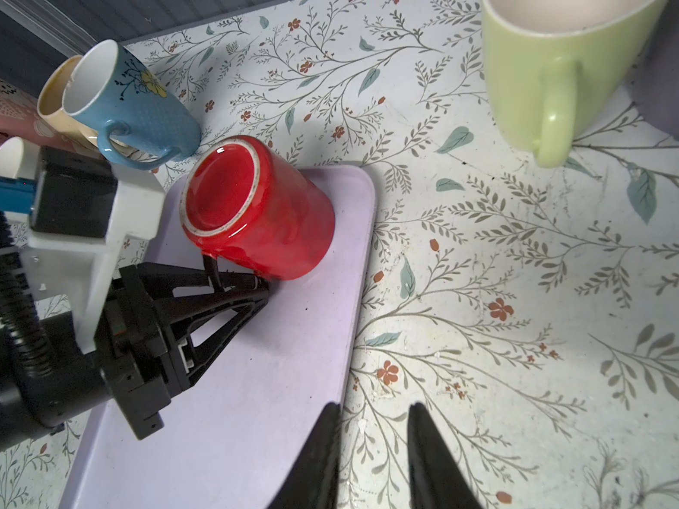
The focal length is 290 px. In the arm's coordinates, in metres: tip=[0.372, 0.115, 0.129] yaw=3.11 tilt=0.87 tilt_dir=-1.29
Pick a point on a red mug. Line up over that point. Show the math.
Red mug: pixel (263, 210)
Where the gripper would land: (429, 389)
Error right in the image: about -0.085 m
Error up in the image: about 0.102 m
Image right, in the arm's axes = (cos(yaw), sin(yaw)) = (cos(3.11), sin(3.11)) = (-1.000, 0.032)
Image up, in the arm's axes = (-sin(yaw), cos(yaw)) = (-0.032, -1.000)
Move = error right * image right + error up * image up = -0.085 * (-1.000, 0.032) + 0.102 * (-0.032, -1.000) = (0.082, -0.105) m
Goal = tip + move = (0.372, 0.115) + (0.082, -0.105) = (0.454, 0.010) m
Distance to move = sqrt(0.082^2 + (-0.105)^2) = 0.133 m
Already lined up (within 0.02 m)? 0.133 >= 0.02, so no
